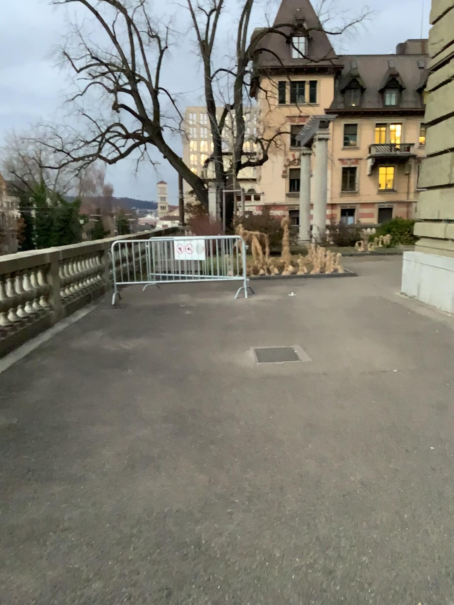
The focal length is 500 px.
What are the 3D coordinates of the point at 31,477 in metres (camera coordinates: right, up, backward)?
(-1.16, -1.08, -2.98)

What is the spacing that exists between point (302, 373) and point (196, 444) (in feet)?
5.53

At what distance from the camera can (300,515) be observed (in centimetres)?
247

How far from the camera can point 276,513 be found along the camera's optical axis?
8.20ft

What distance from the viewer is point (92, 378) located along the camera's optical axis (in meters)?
4.84

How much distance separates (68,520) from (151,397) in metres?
1.78

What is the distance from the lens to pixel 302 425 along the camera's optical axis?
140 inches

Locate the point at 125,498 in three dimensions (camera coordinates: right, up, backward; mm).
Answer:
(-541, -1090, -2697)

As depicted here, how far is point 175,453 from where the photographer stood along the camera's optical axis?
3201 mm

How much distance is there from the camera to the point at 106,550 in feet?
7.48

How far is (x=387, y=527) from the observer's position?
2.35 metres

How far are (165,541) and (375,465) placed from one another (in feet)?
4.29

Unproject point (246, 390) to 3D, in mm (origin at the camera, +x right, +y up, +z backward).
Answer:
(173, -819, -4367)

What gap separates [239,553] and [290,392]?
210cm

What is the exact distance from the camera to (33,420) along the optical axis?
3850 mm

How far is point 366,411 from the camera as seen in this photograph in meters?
3.74
